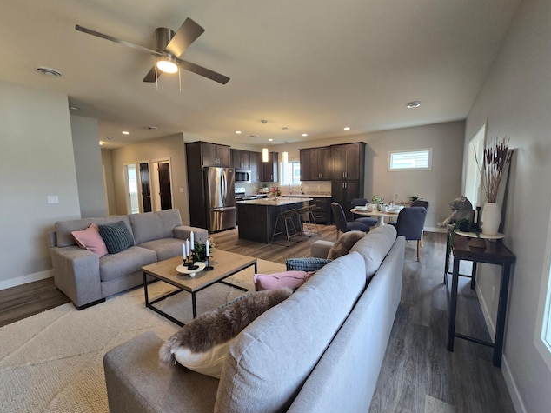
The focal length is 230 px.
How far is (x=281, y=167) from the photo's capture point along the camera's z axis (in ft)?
27.5

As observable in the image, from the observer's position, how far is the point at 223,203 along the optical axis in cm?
636

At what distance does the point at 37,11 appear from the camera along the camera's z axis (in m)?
1.80

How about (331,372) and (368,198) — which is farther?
(368,198)

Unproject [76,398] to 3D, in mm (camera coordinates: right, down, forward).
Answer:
(-1272, 1231, 1477)

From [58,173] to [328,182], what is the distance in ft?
20.4

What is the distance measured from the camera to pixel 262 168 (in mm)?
8329

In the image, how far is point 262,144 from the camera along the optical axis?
27.0ft

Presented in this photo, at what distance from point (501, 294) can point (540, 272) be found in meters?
0.55

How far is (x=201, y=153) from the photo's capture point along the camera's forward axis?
583cm

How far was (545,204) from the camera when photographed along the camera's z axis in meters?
1.25

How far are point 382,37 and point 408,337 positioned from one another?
2.72 meters

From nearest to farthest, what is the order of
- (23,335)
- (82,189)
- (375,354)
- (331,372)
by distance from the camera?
1. (331,372)
2. (375,354)
3. (23,335)
4. (82,189)

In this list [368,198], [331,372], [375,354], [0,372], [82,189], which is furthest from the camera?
[368,198]

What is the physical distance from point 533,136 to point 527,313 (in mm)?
1081

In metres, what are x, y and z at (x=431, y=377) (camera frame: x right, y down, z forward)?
(1.10, 1.20, 1.63)

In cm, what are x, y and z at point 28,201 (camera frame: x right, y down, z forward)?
(-340, -7, 317)

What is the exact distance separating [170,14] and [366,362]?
2.76 metres

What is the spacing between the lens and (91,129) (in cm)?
458

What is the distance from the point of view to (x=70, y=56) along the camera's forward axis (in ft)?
7.88

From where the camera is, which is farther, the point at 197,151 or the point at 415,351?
the point at 197,151

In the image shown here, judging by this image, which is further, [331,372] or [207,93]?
[207,93]

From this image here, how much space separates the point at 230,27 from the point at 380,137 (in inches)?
212
